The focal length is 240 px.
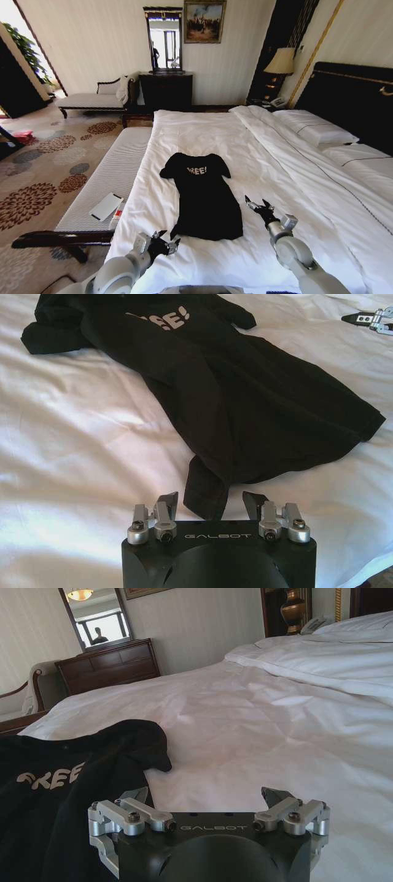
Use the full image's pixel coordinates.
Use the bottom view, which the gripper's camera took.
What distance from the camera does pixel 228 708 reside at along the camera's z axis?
2.192 ft

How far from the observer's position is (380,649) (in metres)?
0.569

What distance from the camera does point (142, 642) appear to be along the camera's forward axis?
2.803 m

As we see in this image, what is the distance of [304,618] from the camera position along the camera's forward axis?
212.6cm

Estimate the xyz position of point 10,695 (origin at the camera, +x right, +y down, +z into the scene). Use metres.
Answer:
(-2.477, -0.562, 3.223)

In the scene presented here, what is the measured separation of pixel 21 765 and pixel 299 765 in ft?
1.911

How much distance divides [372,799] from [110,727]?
1.787ft

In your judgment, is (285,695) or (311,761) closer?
(311,761)

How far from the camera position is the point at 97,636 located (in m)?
3.127

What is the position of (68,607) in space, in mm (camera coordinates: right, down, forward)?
(-1541, -1592, 2943)

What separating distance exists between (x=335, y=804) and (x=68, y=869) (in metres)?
0.304

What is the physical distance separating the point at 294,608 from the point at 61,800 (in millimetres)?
2298

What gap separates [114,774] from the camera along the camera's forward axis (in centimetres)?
43.6

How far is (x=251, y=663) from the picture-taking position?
1103 mm

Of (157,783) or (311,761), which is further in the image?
(157,783)

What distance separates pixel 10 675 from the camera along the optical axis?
3222mm

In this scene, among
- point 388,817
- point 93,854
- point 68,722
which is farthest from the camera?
point 68,722
